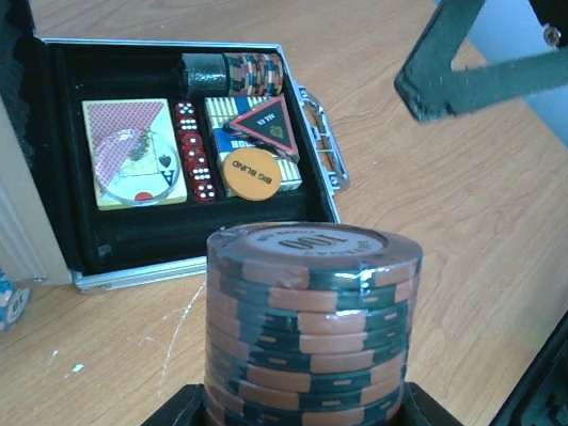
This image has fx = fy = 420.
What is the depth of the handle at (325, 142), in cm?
42.8
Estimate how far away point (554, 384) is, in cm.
39.3
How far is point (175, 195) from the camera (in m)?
0.32
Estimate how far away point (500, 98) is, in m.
0.12
